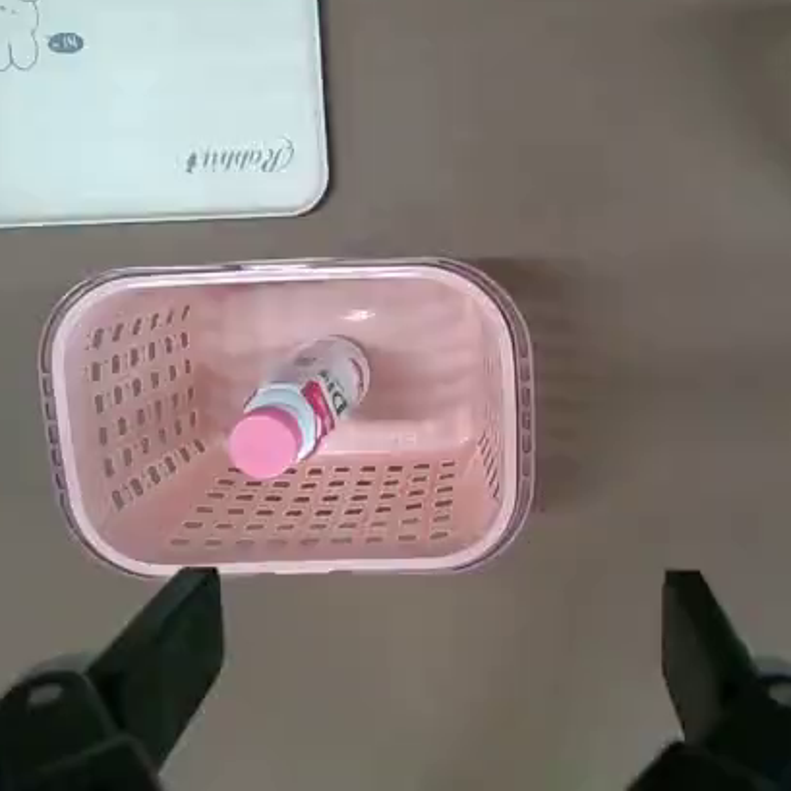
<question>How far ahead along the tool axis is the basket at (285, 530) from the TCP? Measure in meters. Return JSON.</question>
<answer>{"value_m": 0.352}</answer>
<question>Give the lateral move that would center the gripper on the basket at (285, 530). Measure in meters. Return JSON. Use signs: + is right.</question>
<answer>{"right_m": -0.139}</answer>
